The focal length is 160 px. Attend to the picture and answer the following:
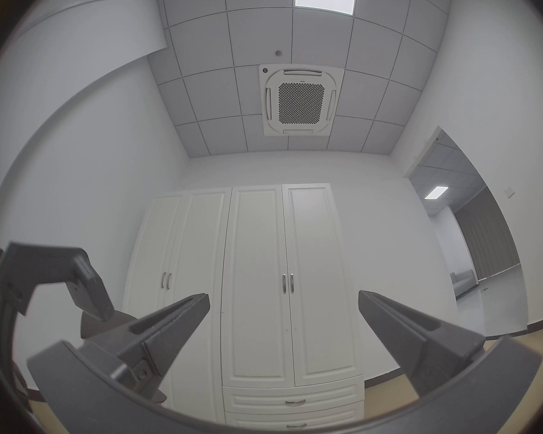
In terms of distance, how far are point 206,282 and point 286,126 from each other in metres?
1.998

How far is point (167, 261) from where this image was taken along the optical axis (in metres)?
0.991

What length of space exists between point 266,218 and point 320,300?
63.2cm

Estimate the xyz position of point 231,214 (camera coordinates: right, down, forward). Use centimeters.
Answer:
(-28.9, -2.0, 115.5)

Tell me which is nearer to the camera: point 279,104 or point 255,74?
point 255,74

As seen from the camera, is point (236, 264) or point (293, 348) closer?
point (293, 348)

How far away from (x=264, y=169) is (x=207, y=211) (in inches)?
46.95

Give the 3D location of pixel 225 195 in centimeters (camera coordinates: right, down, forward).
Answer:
(-36.1, -16.7, 124.2)

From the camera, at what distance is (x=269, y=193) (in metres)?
1.233

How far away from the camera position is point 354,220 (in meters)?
1.687

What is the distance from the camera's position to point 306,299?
85.1cm

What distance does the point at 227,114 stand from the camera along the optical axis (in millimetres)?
1798

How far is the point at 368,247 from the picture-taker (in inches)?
59.73

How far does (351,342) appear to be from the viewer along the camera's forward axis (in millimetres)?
704

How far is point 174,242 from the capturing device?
3.476ft

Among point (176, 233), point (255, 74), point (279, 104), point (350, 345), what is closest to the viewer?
point (350, 345)

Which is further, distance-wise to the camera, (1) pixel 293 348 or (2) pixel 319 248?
(2) pixel 319 248

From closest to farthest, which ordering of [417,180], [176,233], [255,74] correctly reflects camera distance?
1. [176,233]
2. [255,74]
3. [417,180]

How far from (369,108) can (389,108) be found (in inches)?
12.83

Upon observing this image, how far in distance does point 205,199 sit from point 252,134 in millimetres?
1347

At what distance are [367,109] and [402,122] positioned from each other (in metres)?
0.694

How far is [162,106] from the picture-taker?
1548 millimetres

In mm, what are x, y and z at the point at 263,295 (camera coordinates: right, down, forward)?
(-48, 452, 877)
